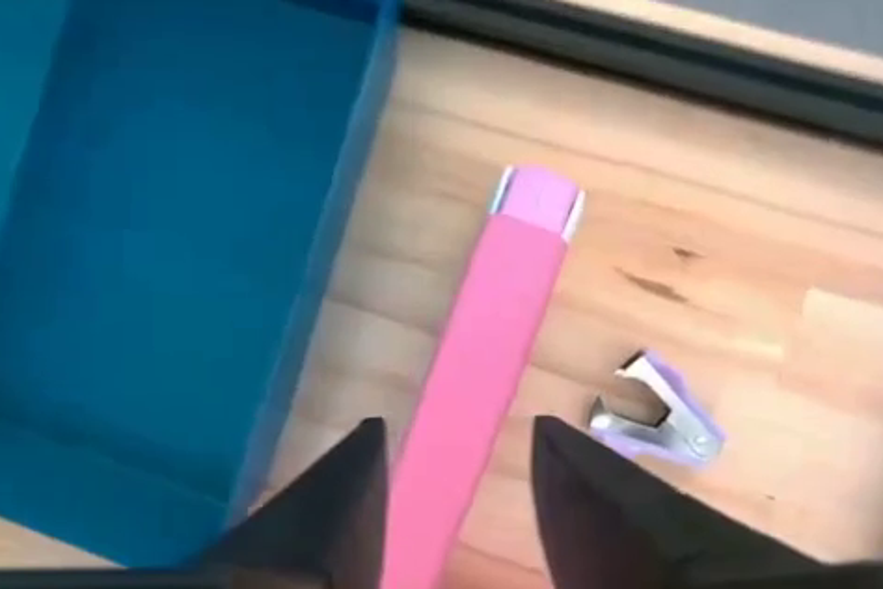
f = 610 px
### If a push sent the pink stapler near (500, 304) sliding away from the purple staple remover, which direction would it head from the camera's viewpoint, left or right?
left

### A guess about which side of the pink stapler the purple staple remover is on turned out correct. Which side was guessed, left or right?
right

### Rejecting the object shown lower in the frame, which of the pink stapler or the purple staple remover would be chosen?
the pink stapler

